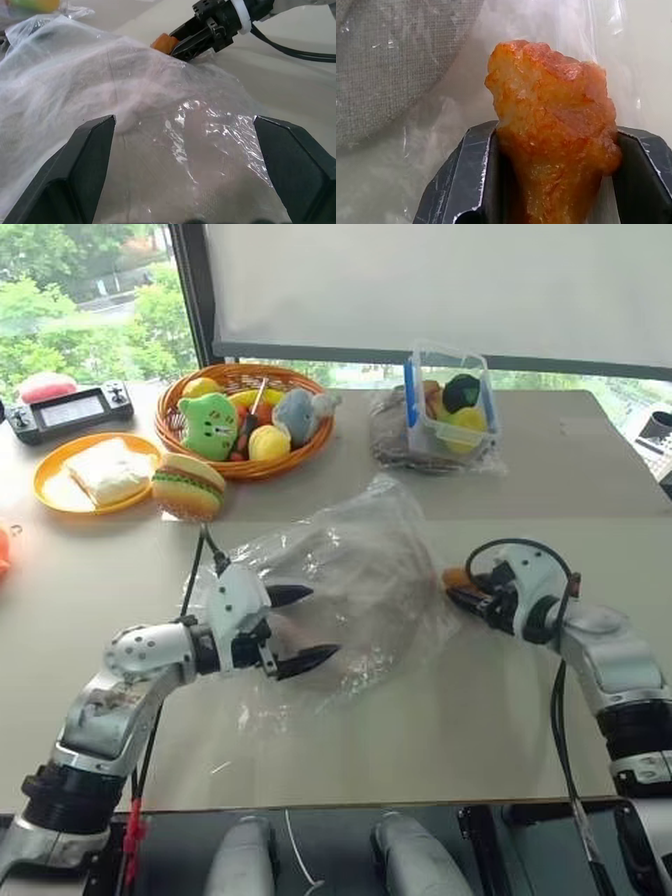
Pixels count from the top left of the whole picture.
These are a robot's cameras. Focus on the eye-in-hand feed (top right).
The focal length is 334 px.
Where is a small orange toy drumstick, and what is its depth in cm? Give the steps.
Pixel: (549, 104)
Opposite edges: (535, 43), (583, 223)
Size in pixels = √((583 − 535)² + (223 − 43)²) = 186 px
Physical size ≈ 4.9 cm
Depth = focal length × physical size / size in pixels = 334 × 4.9 / 186 = 8.8 cm
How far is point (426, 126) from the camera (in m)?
0.101
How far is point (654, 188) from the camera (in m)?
0.067
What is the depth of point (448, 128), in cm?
10.2
